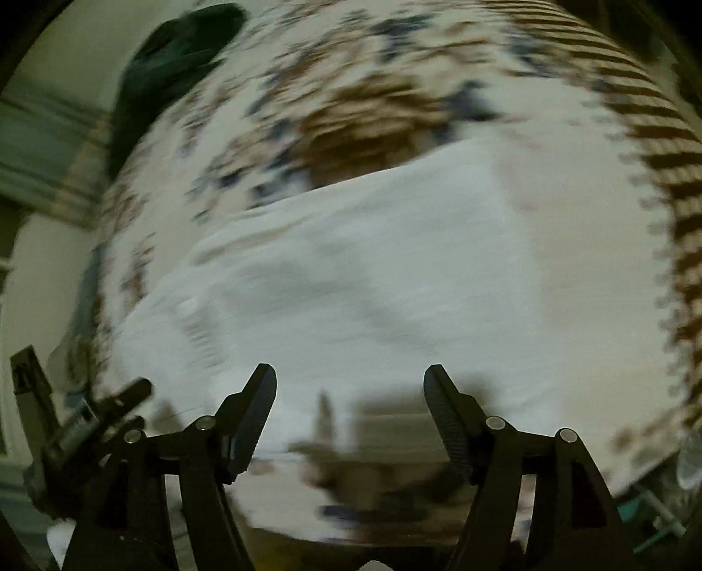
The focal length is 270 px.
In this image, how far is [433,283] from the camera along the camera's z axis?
0.191 meters

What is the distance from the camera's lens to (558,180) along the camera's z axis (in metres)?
0.155

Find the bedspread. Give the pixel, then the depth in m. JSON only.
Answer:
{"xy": [351, 110], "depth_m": 0.243}

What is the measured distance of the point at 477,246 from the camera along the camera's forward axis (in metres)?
0.177

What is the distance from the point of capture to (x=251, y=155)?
12.32 inches

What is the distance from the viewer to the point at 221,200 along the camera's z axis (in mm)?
333

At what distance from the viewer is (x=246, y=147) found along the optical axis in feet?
1.062

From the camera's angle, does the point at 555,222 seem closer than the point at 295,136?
Yes

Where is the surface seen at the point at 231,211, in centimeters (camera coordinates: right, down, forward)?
(-15.4, -11.4, 31.6)

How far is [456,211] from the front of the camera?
0.592 ft

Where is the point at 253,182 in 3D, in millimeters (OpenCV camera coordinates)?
(-119, -144, 299)

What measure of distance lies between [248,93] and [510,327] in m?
0.530

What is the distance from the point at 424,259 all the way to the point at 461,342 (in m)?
0.066

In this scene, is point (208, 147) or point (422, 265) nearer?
point (422, 265)

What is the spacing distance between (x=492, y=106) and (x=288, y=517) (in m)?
0.491

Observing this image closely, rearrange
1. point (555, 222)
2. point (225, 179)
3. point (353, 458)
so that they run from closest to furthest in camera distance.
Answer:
point (555, 222), point (353, 458), point (225, 179)

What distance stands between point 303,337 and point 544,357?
8.02 inches

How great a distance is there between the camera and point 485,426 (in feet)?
0.232

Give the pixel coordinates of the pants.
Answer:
(373, 272)

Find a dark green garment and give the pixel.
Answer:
(176, 57)
